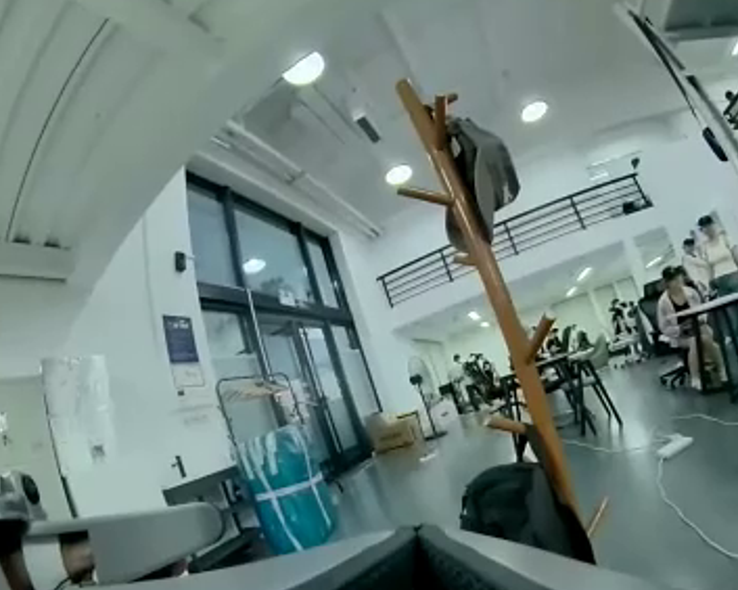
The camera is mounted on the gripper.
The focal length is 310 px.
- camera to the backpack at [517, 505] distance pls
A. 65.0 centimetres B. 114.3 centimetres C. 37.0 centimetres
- C
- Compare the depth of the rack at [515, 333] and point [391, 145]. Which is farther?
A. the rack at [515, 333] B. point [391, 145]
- B
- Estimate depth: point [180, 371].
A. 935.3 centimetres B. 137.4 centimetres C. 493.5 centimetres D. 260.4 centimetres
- D
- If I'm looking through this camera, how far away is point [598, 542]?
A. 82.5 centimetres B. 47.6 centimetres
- A
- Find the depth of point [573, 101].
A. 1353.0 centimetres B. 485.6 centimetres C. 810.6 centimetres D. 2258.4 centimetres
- B
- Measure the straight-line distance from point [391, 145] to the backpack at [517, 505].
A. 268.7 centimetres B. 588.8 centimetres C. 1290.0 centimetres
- B
